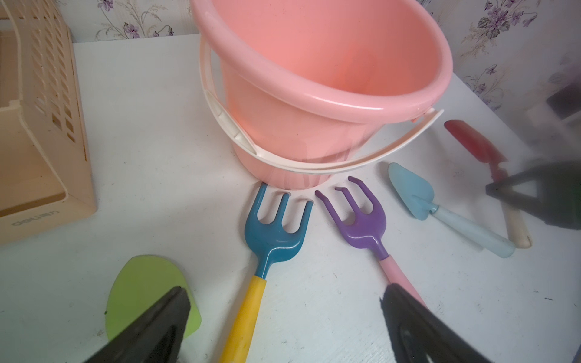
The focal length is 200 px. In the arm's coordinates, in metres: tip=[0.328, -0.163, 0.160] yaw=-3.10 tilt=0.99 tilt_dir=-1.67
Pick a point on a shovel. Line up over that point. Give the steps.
Shovel: at (414, 189)
Spot straight below the gripper: (260, 297)
Gap right in the picture ≈ 0.238 m
Gap up in the picture ≈ 0.140 m
Picture right, in the arm's axes = (cos(yaw), sin(yaw)) = (cos(-3.10), sin(-3.10)) = (-0.999, -0.042)
Picture up, in the arm's axes = (-sin(yaw), cos(yaw)) = (0.042, -0.999)
Move = gap right × picture right + gap up × picture up = 0.238 × (-0.999, -0.042) + 0.140 × (0.042, -0.999) = (-0.232, -0.150) m
Goal = tip + move = (0.328, -0.163) + (-0.232, -0.150) = (0.096, -0.313) m
Distance to move = √((-0.232)² + (-0.150)²) = 0.276 m
Already lined up (within 0.02 m)? 0.276 ≥ 0.02, so no
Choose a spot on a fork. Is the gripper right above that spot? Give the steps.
Fork: at (362, 233)
Spot straight below the gripper: (260, 297)
Gap right in the picture ≈ 0.129 m
Gap up in the picture ≈ 0.068 m
Picture right, in the arm's axes = (cos(yaw), sin(yaw)) = (cos(-3.10), sin(-3.10)) = (-0.999, -0.042)
Picture up, in the arm's axes = (-sin(yaw), cos(yaw)) = (0.042, -0.999)
Move = gap right × picture right + gap up × picture up = 0.129 × (-0.999, -0.042) + 0.068 × (0.042, -0.999) = (-0.126, -0.073) m
Goal = tip + move = (0.328, -0.163) + (-0.126, -0.073) = (0.202, -0.236) m
Distance to move = √((-0.126)² + (-0.073)²) = 0.146 m
Lined up (within 0.02 m)? 0.146 ≥ 0.02, so no
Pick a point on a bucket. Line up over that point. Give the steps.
Bucket: at (333, 68)
Spot straight below the gripper: (260, 297)
Gap right in the picture ≈ 0.080 m
Gap up in the picture ≈ 0.261 m
Picture right, in the arm's axes = (cos(yaw), sin(yaw)) = (cos(-3.10), sin(-3.10)) = (-0.999, -0.042)
Picture up, in the arm's axes = (-sin(yaw), cos(yaw)) = (0.042, -0.999)
Move = gap right × picture right + gap up × picture up = 0.080 × (-0.999, -0.042) + 0.261 × (0.042, -0.999) = (-0.069, -0.264) m
Goal = tip + move = (0.328, -0.163) + (-0.069, -0.264) = (0.259, -0.427) m
Distance to move = √((-0.069)² + (-0.264)²) = 0.273 m
Already lined up (within 0.02 m)? 0.273 ≥ 0.02, so no
